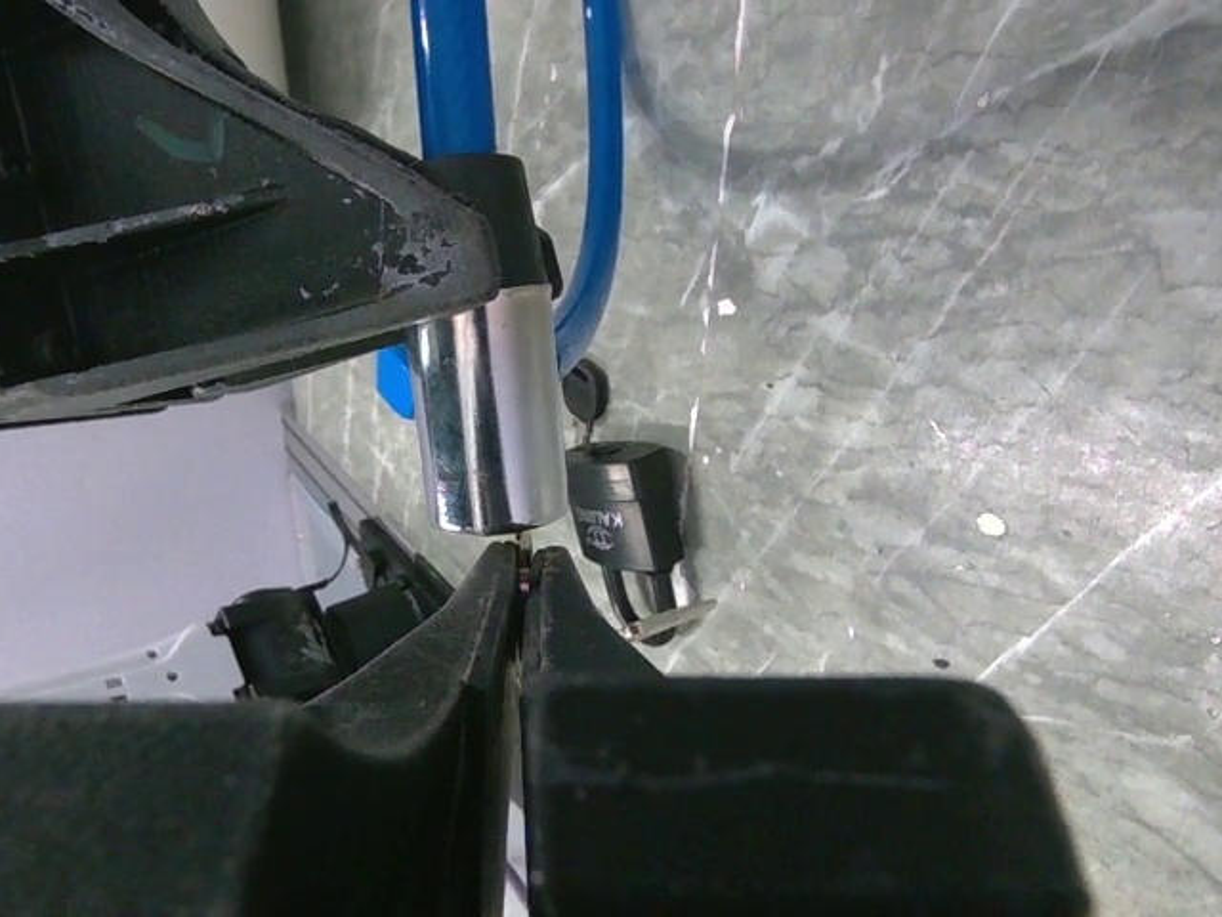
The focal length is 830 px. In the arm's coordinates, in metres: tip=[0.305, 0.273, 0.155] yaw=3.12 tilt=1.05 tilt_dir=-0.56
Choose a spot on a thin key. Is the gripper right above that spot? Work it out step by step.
Thin key: pixel (520, 551)
Spot straight below the gripper: (986, 408)
Offset right in the picture ~ 0.009 m, after correcting for the viewing angle (in raw pixels, the point is left of the landing spot)
Offset up in the picture ~ 0.008 m, after correcting for the viewing angle (in raw pixels, the point is below the landing spot)
Picture right, in the arm's axes = (cos(yaw), sin(yaw)) = (cos(3.12), sin(3.12)) = (-1.000, 0.022)
Picture up, in the arm's axes = (-sin(yaw), cos(yaw)) = (-0.022, -1.000)
Move = offset right * picture right + offset up * picture up = 0.009 * (-1.000, 0.022) + 0.008 * (-0.022, -1.000) = (-0.009, -0.008) m
New position = tip + move = (0.305, 0.273) + (-0.009, -0.008) = (0.296, 0.265) m
Length of the move = sqrt((-0.009)**2 + (-0.008)**2) = 0.012 m
Lined up (within 0.02 m)? 0.012 < 0.02, so yes
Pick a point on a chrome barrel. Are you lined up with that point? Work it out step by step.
Chrome barrel: pixel (482, 409)
Spot straight below the gripper: (986, 408)
Offset right in the picture ~ 0.000 m
Offset up in the picture ~ 0.030 m
Picture right, in the arm's axes = (cos(yaw), sin(yaw)) = (cos(3.12), sin(3.12)) = (-1.000, 0.022)
Picture up, in the arm's axes = (-sin(yaw), cos(yaw)) = (-0.022, -1.000)
Move = offset right * picture right + offset up * picture up = 0.000 * (-1.000, 0.022) + 0.030 * (-0.022, -1.000) = (-0.001, -0.030) m
New position = tip + move = (0.305, 0.273) + (-0.001, -0.030) = (0.304, 0.243) m
Length of the move = sqrt((-0.001)**2 + (-0.030)**2) = 0.030 m
Lined up (within 0.02 m)? 0.030 >= 0.02, so no
